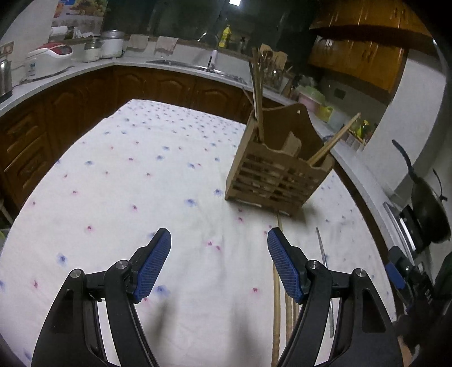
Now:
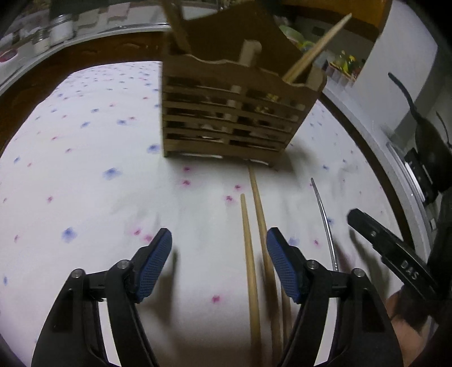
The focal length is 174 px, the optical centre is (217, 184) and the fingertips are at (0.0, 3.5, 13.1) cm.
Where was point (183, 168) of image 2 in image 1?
[238, 209]
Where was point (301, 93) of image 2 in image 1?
[317, 173]
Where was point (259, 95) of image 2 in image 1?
[293, 171]
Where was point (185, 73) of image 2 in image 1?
[258, 154]
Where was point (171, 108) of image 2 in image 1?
[242, 170]
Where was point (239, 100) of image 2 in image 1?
[282, 174]
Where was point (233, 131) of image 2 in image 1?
[274, 191]
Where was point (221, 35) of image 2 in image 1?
[277, 126]
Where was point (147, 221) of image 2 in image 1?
[216, 238]
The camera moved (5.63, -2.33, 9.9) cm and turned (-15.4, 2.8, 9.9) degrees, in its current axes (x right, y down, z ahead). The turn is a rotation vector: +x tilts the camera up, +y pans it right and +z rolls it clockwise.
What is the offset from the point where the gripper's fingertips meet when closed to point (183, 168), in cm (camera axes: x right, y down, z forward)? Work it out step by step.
Same point in image 1: (238, 209)
Lens distortion: small
Corrected for the turn = (238, 209) rotated by (15.4, -2.8, -9.9) degrees = (229, 159)
Shift in x = 229 - 183 = 46 px
Pixels from centre = 229 - 217 = 12 px
Depth = (focal length · move right - pixels from centre · move ahead) / shift = (174 · 5.63 - 12 · 9.9) / 46 = (979.62 - 118.8) / 46 = 860.82 / 46 = 18.7 cm
Right of the camera = (x - centre x) · depth / focal length = (183 - 217) · 18.7 / 174 = -3.7 cm
Down from the camera = (y - centre y) · depth / focal length = (168 - 184) · 18.7 / 174 = -1.7 cm
Offset = (right, down, depth) - fingertips = (-3.7, -1.7, 18.7) - (0.0, 3.5, 13.1) = (-3.7, -5.2, 5.6) cm
Would closing now pinch that exact spot? no
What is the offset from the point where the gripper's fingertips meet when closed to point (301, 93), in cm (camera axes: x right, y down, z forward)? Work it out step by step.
Same point in image 1: (317, 173)
Lens distortion: too large to triangulate
Depth by eye ≈ 13.0 cm
Right of the camera ≈ 7.6 cm
Down from the camera ≈ -8.4 cm
Offset = (right, down, depth) - fingertips = (7.6, -8.4, 13.0) - (0.0, 3.5, 13.1) = (7.6, -11.9, -0.1) cm
Would closing now pinch that exact spot? no
